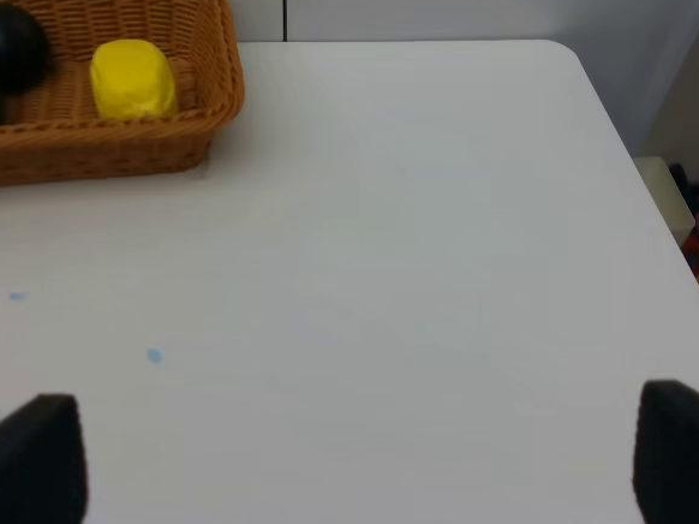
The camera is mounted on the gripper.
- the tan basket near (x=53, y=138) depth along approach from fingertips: 35.8 cm
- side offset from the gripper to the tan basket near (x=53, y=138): 18.5 cm to the left
